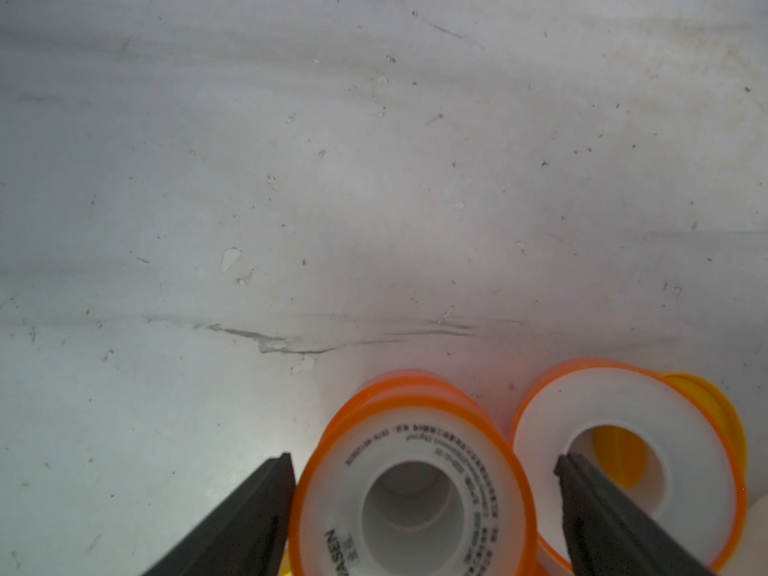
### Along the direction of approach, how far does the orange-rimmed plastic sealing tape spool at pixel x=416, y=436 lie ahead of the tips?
About 0.7 centimeters.

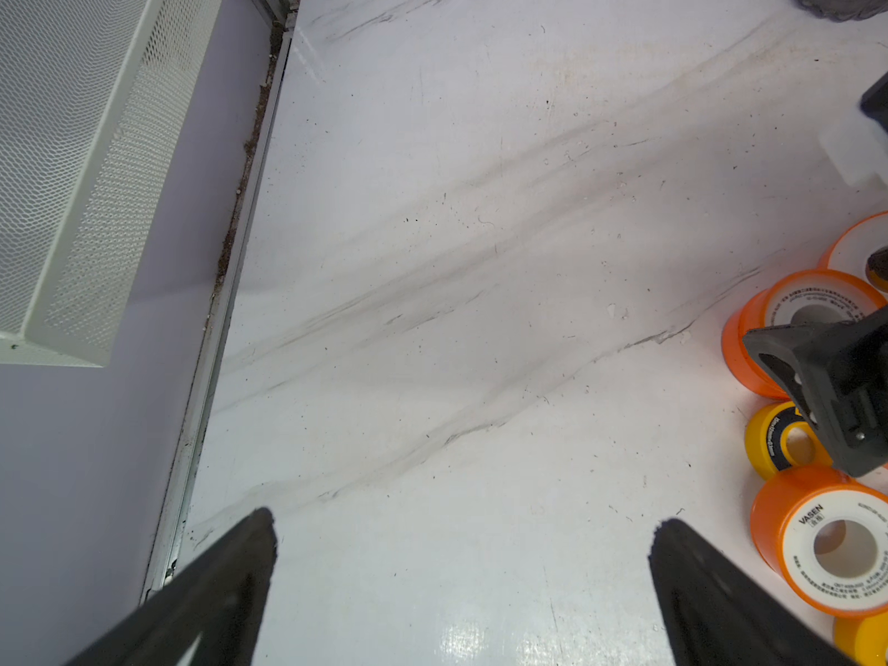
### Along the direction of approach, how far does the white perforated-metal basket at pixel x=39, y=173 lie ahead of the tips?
About 10.6 centimeters.

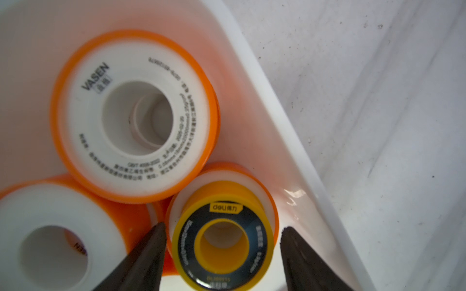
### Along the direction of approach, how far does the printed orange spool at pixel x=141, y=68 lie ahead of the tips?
About 1.5 centimeters.

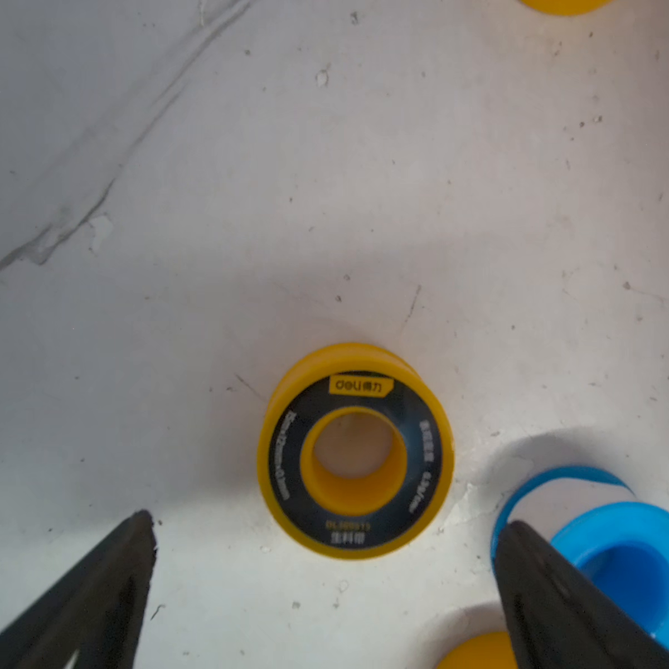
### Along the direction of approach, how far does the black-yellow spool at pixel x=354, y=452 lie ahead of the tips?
About 2.9 centimeters.

